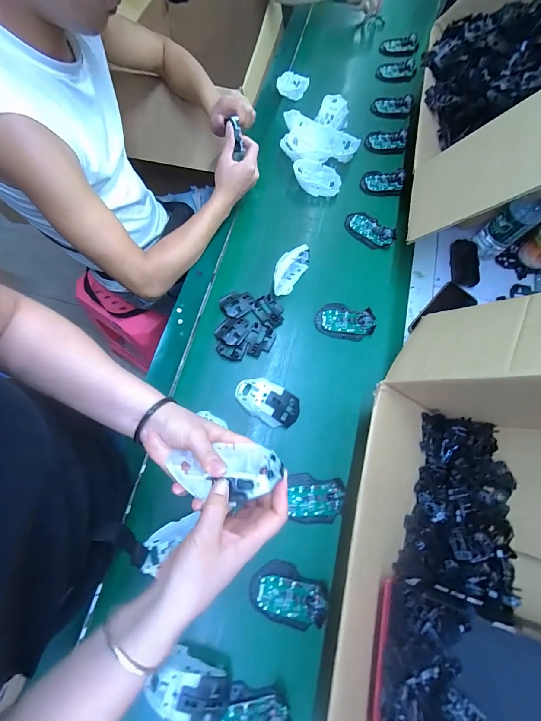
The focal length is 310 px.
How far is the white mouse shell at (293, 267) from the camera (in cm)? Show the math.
Opposite edges: (306, 245), (273, 294)
Physical span ~ 11.8 cm
Span in the image = sqrt((306 - 273)**2 + (294 - 245)**2) = 59 px
Depth = focal length * physical span / span in the image = 310 * 11.8 / 59 = 62.0 cm
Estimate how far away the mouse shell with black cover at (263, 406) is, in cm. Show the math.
Opposite edges: (238, 383), (296, 420)
Physical span ~ 12.1 cm
Span in the image = sqrt((296 - 238)**2 + (420 - 383)**2) = 69 px
Depth = focal length * physical span / span in the image = 310 * 12.1 / 69 = 54.4 cm
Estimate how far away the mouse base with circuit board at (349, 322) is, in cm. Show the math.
Opposite edges: (314, 317), (375, 326)
Physical span ~ 12.2 cm
Span in the image = sqrt((375 - 314)**2 + (326 - 317)**2) = 62 px
Depth = focal length * physical span / span in the image = 310 * 12.2 / 62 = 61.0 cm
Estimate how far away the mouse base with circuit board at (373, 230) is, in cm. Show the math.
Opposite edges: (346, 218), (393, 244)
Physical span ~ 11.9 cm
Span in the image = sqrt((393 - 346)**2 + (244 - 218)**2) = 54 px
Depth = focal length * physical span / span in the image = 310 * 11.9 / 54 = 68.3 cm
